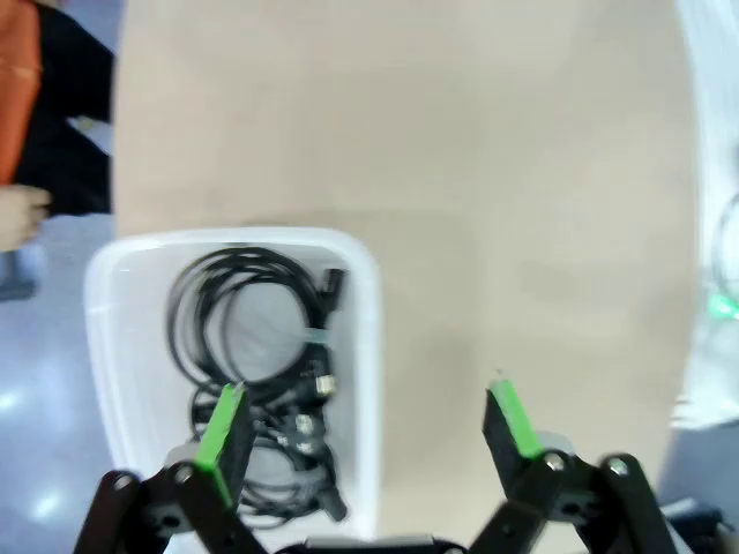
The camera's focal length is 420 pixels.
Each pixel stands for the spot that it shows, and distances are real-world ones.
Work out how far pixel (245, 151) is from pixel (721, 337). 69.5 centimetres.
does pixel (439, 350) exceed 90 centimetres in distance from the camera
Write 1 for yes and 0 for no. 0
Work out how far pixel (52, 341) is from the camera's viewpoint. 136.4 centimetres.
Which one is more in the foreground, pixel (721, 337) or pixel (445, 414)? Pixel (445, 414).
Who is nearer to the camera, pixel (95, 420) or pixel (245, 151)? Pixel (245, 151).
